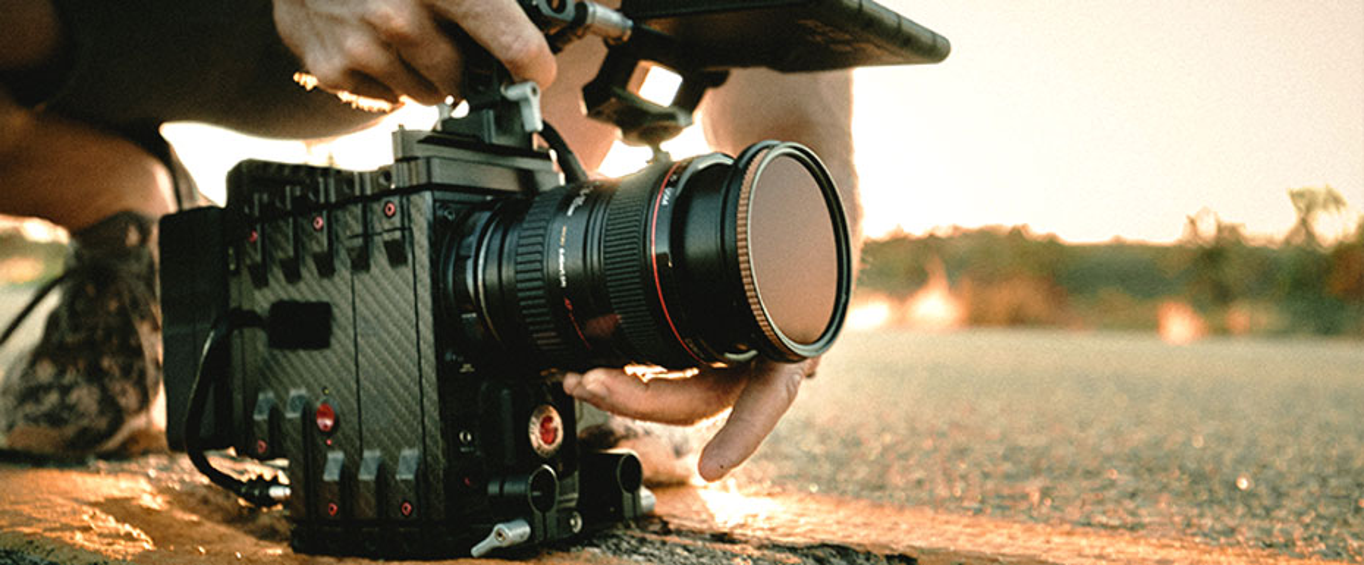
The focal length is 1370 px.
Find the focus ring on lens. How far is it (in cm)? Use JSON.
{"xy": [634, 275], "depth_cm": 52.9}
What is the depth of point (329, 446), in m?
0.596
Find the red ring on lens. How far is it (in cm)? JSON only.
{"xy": [656, 259], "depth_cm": 52.1}
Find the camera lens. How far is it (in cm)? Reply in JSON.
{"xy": [669, 264], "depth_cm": 51.8}
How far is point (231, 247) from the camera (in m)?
0.650
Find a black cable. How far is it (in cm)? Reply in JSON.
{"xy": [197, 414], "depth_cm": 61.5}
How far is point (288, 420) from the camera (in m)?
0.610
